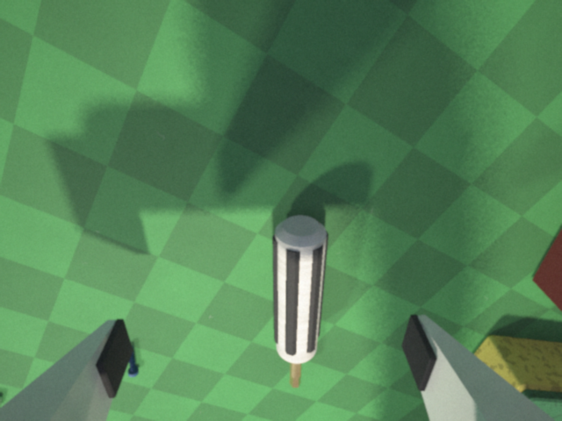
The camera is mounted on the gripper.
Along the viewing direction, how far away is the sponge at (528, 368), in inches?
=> approximately 7.2 inches
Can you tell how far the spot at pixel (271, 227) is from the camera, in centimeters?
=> approximately 15.4 centimeters
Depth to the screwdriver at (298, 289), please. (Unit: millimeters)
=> approximately 145 millimeters
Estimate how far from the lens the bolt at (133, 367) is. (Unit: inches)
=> approximately 7.6 inches
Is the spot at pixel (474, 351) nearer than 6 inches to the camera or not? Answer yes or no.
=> no
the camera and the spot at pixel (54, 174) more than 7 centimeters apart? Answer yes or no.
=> yes
